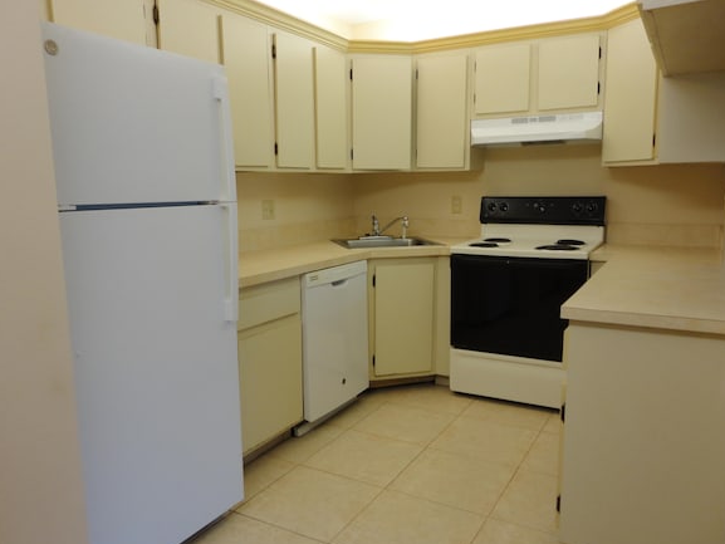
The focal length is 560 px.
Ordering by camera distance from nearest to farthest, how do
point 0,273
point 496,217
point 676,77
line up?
1. point 0,273
2. point 676,77
3. point 496,217

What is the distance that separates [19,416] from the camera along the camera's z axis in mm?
1219

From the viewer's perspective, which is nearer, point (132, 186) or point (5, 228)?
point (5, 228)

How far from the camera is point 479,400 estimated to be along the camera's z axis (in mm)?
3202

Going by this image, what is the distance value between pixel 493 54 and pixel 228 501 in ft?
8.79

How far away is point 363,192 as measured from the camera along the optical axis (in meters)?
4.02

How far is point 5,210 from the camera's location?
1.16m

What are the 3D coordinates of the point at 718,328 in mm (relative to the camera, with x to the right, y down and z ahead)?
(930, 148, 1481)

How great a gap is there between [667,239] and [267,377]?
232cm

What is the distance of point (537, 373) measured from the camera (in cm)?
301

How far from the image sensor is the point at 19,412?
4.00 ft

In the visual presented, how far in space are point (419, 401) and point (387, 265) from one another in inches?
31.2

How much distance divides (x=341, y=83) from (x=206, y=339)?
194 cm

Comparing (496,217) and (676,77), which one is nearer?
(676,77)

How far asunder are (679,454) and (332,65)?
254 centimetres

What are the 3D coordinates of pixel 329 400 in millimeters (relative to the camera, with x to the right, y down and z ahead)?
(-166, 649, 2845)

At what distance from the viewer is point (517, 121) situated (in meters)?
3.18

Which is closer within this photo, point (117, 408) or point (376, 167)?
point (117, 408)

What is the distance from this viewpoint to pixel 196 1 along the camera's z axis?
2.37 meters

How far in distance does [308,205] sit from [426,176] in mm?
837

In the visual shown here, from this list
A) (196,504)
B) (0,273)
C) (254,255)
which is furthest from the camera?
(254,255)

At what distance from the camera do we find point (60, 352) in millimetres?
1301

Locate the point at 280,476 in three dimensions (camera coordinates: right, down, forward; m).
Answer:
(-0.35, 0.87, 2.39)
